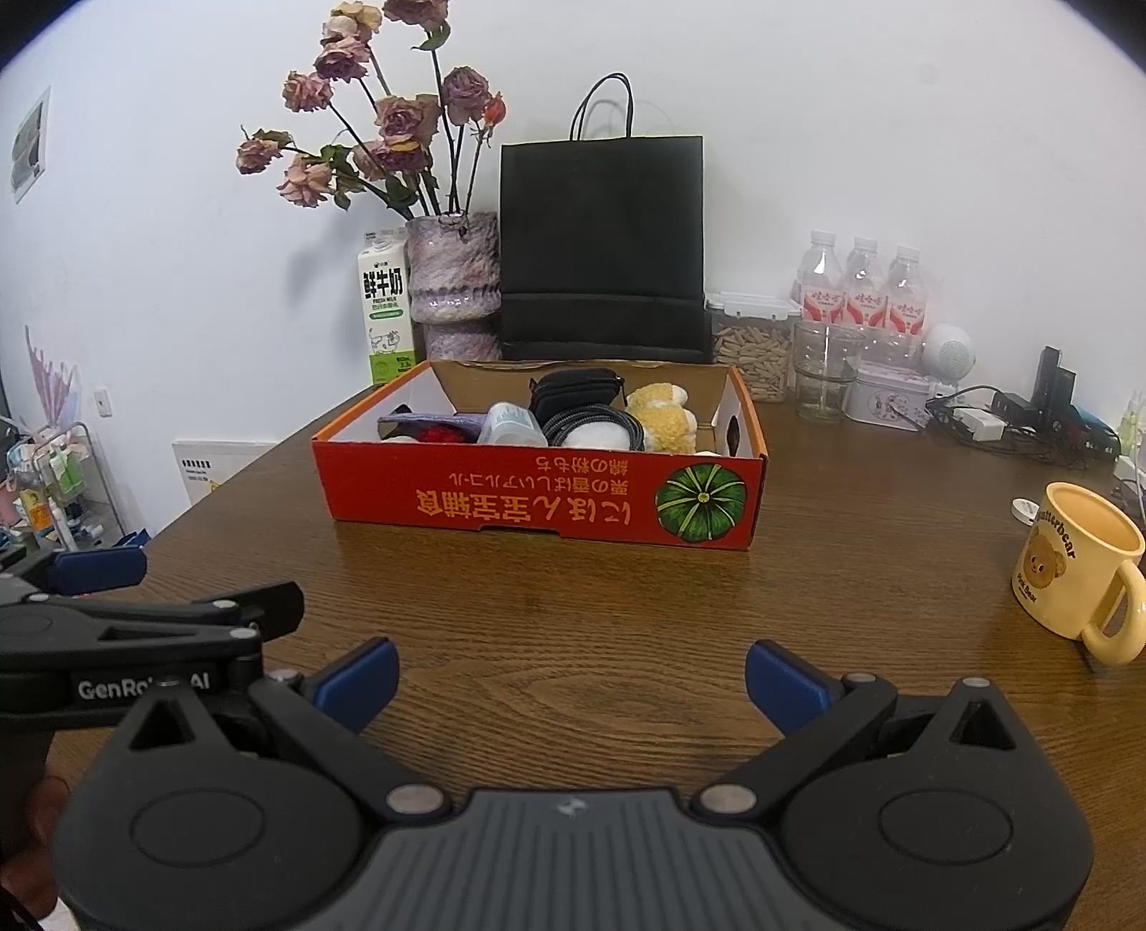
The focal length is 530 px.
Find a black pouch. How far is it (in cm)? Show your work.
Position in the image: (563, 389)
Endpoints: (530, 405), (617, 376)
Span in pixels = √((617 − 530)² + (405 − 376)²) = 92 px
Physical span ≈ 7.6 cm
Distance = focal length × physical span ÷ span in pixels = 530 × 7.6 ÷ 92 = 43.8 cm
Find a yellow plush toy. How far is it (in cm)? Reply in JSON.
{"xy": [658, 405], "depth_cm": 44.0}
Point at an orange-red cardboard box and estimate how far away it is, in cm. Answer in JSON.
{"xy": [666, 499], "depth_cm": 34.5}
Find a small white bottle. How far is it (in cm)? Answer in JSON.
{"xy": [817, 288], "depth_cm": 58.9}
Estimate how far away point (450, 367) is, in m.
0.563
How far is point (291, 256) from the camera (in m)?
0.783
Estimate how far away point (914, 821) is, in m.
0.045
